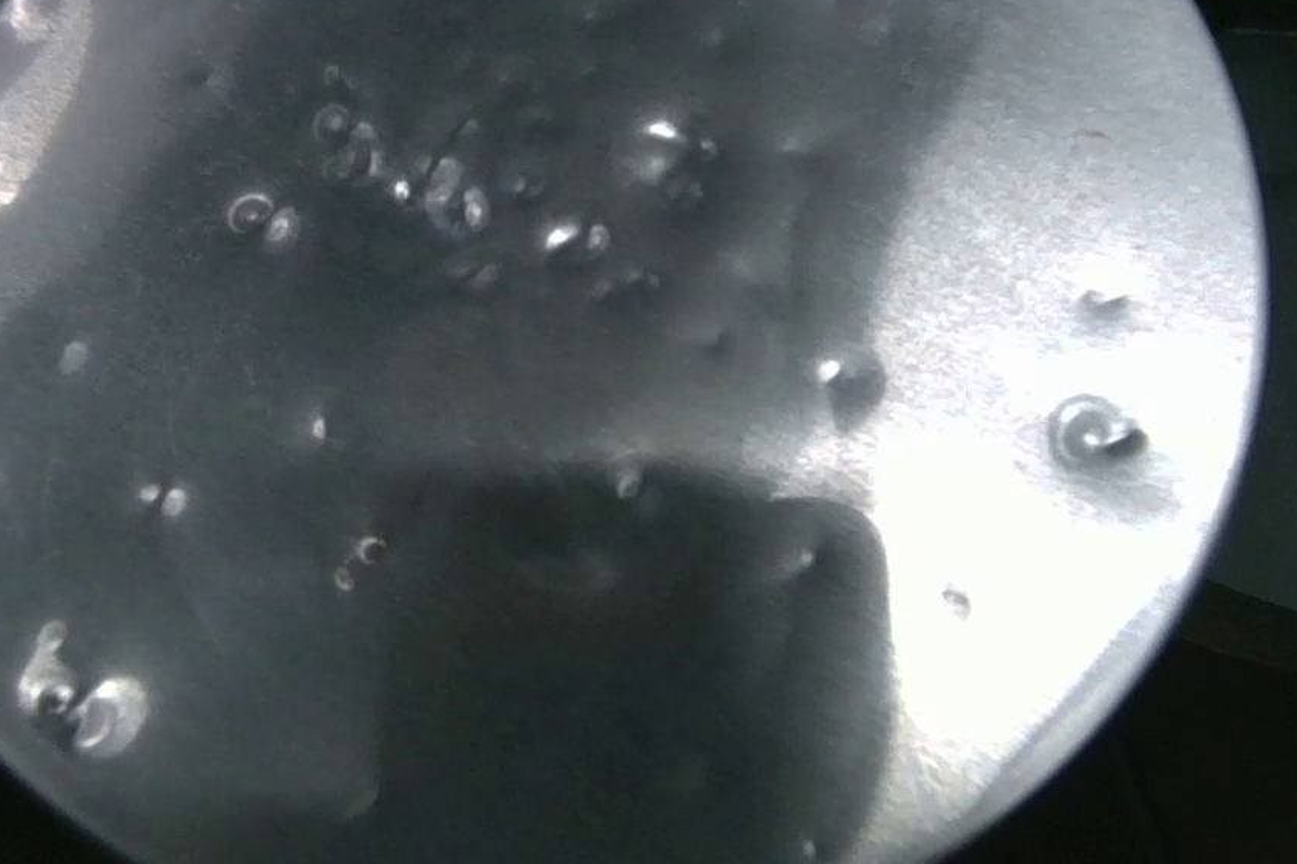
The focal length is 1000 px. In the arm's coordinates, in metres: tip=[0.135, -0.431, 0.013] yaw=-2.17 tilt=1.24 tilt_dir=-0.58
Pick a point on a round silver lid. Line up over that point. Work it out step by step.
Round silver lid: at (539, 240)
Spot straight below the gripper: (552, 447)
Offset right in the image ≈ 0.004 m
Offset up in the image ≈ -0.009 m (measured parallel to the ground, though from here the point appears above the landing spot)
Image right, in the arm's axes = (cos(yaw), sin(yaw)) = (cos(-2.17), sin(-2.17)) = (-0.564, -0.826)
Image up, in the arm's axes = (-sin(yaw), cos(yaw)) = (0.826, -0.564)
Move = offset right * image right + offset up * image up = 0.004 * (-0.564, -0.826) + (-0.009) * (0.826, -0.564) = (-0.010, 0.002) m
Target = tip + move = (0.135, -0.431) + (-0.010, 0.002) = (0.125, -0.429) m
Length of the move = sqrt((-0.010)^2 + 0.002^2) = 0.010 m
Lined up already (within 0.02 m)? 0.010 < 0.02, so yes
